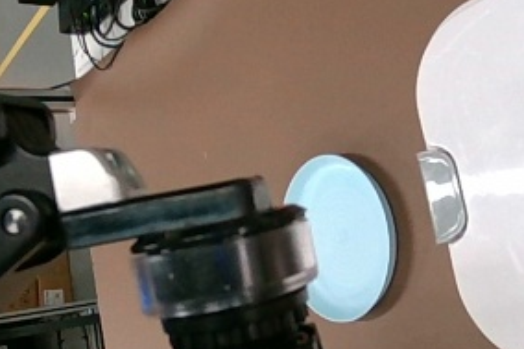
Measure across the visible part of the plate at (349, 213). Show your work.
Real span ≈ 17.7 cm
Edge pixels: (328, 156), (362, 316)
Apparent span = sqrt((362 - 328)^2 + (316 - 156)^2) = 164 px
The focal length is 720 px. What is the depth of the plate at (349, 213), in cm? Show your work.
Distance from the camera = focal length * real span / apparent span = 720 * 17.7 / 164 = 77.7 cm
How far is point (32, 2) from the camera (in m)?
1.307
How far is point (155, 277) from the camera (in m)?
0.131
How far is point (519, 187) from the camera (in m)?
0.443
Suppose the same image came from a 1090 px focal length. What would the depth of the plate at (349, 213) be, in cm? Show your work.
Distance from the camera = focal length * real span / apparent span = 1090 * 17.7 / 164 = 117.6 cm
